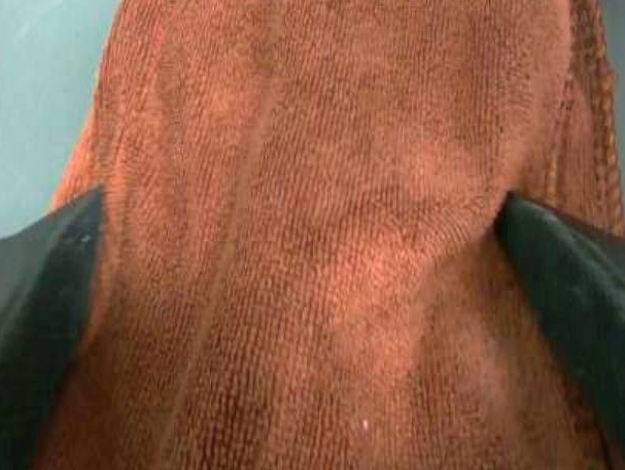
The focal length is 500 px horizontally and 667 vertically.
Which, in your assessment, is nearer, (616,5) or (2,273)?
(2,273)

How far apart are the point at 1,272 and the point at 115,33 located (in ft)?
0.218

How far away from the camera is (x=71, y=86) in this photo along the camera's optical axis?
0.458 feet

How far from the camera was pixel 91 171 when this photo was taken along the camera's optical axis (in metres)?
0.120

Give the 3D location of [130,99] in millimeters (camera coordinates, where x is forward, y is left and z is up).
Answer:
(127, 48, 27)

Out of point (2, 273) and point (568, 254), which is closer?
point (2, 273)

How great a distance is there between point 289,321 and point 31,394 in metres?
0.049

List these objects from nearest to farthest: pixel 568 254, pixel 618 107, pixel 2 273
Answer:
1. pixel 2 273
2. pixel 568 254
3. pixel 618 107

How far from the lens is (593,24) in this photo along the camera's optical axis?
14.4cm

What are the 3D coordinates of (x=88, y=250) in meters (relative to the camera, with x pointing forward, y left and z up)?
(0.106, 0.049, -0.003)

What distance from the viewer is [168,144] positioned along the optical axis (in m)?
0.125

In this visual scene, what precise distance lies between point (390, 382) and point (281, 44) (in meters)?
0.071

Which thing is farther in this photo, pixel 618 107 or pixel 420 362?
pixel 618 107

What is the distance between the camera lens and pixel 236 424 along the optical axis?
0.098m

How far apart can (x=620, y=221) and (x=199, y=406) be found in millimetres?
103

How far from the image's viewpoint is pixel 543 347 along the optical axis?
11.6 centimetres

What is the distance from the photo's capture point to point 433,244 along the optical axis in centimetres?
11.7

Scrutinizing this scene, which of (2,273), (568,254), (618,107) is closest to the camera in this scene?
(2,273)

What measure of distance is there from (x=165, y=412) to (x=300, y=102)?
0.063 meters

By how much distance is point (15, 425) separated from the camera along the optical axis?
0.258ft

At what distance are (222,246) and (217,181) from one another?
1.5 centimetres

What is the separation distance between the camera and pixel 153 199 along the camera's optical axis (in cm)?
11.9

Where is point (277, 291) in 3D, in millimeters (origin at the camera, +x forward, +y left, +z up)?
(106, 8, -9)
